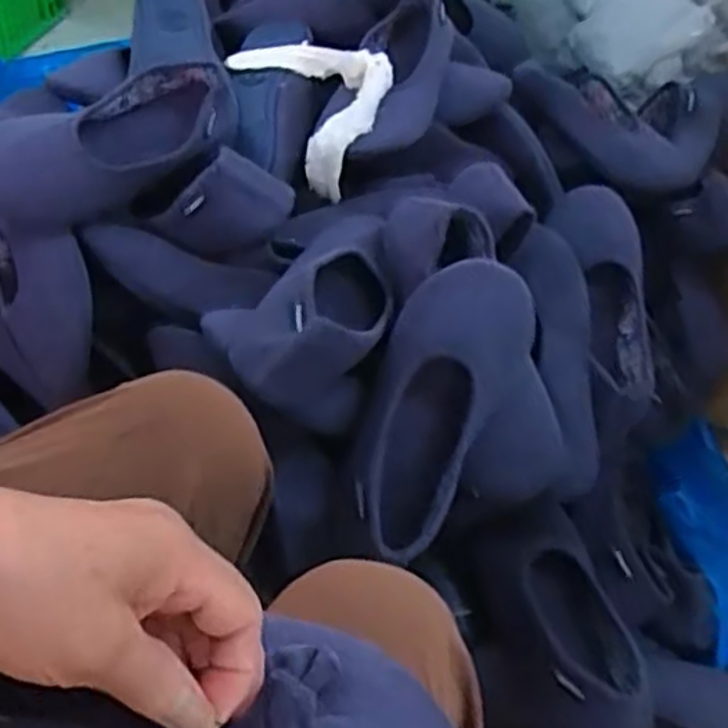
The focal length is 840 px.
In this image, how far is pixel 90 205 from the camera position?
649 mm

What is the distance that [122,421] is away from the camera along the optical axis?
0.451 metres

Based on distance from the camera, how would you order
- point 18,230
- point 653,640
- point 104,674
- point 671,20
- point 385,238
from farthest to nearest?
point 671,20 > point 653,640 > point 385,238 > point 18,230 > point 104,674

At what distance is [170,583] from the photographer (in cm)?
28.9

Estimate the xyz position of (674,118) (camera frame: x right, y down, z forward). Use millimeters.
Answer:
(398, -318, 1100)

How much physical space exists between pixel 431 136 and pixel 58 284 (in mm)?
386

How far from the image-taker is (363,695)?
352mm

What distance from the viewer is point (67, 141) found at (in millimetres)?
629

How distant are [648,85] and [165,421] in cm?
100.2

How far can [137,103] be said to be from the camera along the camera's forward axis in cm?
72.1

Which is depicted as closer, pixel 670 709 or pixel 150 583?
pixel 150 583

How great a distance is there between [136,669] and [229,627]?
38mm

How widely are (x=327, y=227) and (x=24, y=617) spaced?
0.539m

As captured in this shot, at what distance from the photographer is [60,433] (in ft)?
1.465

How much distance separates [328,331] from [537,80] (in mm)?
613

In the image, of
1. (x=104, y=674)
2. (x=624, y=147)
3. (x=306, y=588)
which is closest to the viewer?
(x=104, y=674)

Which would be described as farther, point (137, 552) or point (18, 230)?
point (18, 230)

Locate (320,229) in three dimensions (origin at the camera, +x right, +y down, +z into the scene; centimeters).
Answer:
(-4.0, -12.3, 75.7)

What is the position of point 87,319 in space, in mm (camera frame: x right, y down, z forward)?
(-243, -39, 717)

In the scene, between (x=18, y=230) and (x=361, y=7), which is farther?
(x=361, y=7)

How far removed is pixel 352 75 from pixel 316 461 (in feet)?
1.198

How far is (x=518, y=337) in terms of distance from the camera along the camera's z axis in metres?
0.667

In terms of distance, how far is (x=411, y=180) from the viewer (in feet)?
2.688
